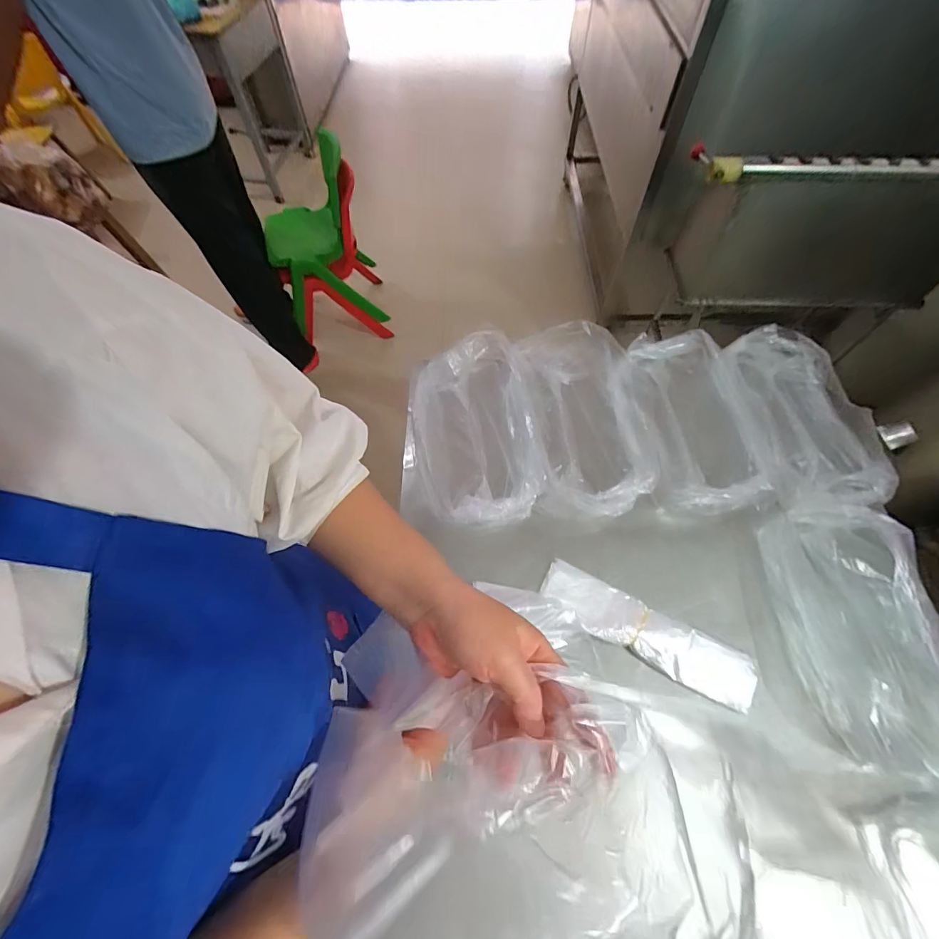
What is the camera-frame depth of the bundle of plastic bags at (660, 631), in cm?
59.9
